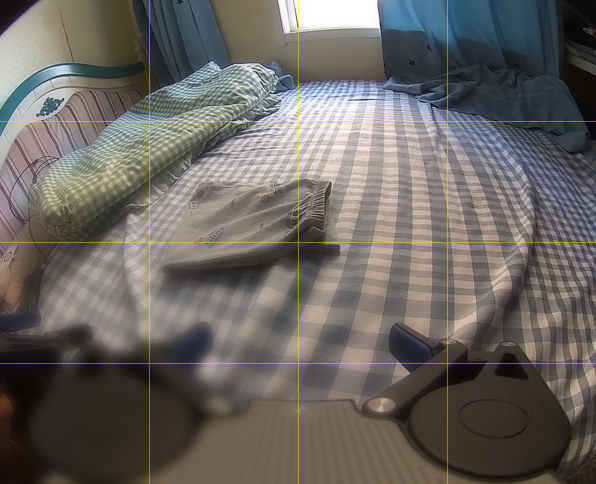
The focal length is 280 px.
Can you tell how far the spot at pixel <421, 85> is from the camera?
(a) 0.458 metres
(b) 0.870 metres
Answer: b
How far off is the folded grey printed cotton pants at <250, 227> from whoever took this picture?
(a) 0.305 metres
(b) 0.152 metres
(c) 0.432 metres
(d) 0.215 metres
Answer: c
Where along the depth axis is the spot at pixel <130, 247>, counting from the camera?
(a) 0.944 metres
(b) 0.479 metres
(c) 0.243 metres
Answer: b
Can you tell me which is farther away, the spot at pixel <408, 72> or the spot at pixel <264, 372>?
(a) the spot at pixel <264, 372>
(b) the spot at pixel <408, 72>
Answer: b
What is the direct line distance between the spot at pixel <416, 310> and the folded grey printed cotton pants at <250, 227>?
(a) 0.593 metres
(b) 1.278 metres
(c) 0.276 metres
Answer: c
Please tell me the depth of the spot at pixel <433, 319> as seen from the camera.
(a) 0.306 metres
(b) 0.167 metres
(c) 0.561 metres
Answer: a
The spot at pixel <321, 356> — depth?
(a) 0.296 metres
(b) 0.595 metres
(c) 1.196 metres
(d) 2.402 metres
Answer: a
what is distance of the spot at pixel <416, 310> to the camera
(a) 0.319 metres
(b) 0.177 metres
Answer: a
